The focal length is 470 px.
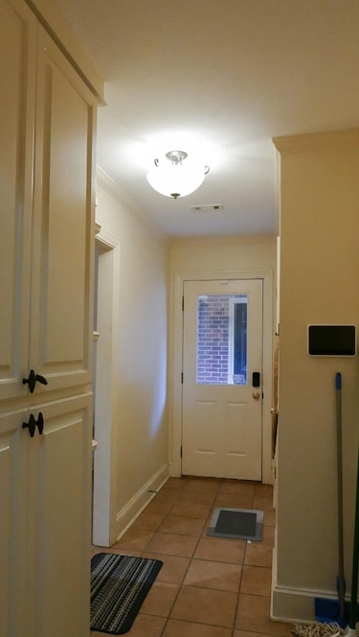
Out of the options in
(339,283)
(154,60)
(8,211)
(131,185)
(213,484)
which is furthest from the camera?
(213,484)

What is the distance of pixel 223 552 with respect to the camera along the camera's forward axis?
302 centimetres

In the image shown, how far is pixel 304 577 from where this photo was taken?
2.31 m

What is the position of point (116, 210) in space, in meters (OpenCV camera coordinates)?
(-0.44, -0.74, 3.21)

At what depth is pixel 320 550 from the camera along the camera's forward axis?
2.31 metres

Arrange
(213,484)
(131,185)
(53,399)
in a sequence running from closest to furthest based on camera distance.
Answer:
(53,399), (131,185), (213,484)

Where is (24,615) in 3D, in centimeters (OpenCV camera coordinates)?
(-42, 81, 123)

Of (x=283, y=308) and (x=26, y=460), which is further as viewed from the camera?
(x=283, y=308)

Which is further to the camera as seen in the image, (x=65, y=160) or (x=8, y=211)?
(x=65, y=160)

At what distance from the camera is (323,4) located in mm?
1499

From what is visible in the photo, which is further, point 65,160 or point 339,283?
point 339,283

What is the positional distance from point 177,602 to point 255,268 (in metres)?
3.03

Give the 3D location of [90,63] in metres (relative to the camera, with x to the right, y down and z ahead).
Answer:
(-0.34, -0.95, 1.76)

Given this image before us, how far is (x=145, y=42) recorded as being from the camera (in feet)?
5.48

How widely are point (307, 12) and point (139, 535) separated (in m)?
3.11

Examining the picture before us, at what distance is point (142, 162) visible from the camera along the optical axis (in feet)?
8.88

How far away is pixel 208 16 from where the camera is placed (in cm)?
154

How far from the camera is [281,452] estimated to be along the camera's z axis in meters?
2.36

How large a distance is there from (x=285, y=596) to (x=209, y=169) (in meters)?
2.37

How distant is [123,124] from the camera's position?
226cm

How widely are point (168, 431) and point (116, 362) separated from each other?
1.76m

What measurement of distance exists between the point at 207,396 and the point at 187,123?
2.95 meters

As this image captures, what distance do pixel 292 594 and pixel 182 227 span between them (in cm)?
296
